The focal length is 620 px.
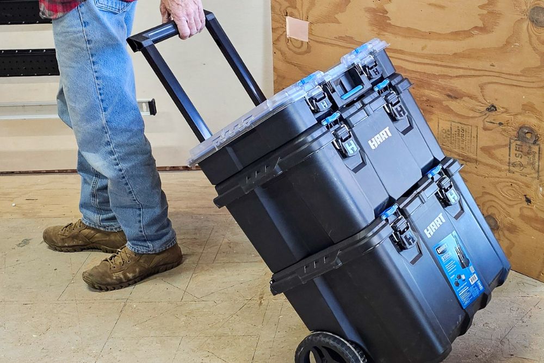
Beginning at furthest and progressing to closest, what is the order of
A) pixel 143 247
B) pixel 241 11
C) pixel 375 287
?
pixel 241 11
pixel 143 247
pixel 375 287

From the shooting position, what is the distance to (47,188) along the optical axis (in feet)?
7.84

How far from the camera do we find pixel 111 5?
1503mm

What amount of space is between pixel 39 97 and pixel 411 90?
56.9 inches

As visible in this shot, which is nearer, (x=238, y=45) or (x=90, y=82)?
(x=90, y=82)

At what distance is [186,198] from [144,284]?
55cm

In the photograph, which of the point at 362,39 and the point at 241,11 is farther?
the point at 241,11

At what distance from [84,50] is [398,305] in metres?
0.95

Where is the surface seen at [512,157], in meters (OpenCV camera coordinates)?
(0.63, -0.06, 1.61)

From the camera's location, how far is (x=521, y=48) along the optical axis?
150 centimetres

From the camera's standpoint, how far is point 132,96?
1632 millimetres

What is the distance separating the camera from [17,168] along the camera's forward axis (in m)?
2.54

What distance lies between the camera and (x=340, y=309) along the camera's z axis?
123 centimetres

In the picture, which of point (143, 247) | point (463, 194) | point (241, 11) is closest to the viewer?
point (463, 194)

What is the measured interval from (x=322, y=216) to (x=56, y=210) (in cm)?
137

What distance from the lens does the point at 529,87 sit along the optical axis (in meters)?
1.52

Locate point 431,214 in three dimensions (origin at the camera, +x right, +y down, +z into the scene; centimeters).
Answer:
(33, 7, 126)

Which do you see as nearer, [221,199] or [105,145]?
[221,199]

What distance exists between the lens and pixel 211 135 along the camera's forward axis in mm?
1184

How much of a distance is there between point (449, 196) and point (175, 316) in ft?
2.47

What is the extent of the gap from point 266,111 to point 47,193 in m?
1.51

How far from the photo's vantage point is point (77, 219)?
213cm

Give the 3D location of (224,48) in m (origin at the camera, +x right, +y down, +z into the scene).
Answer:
(-0.11, -0.32, 1.47)
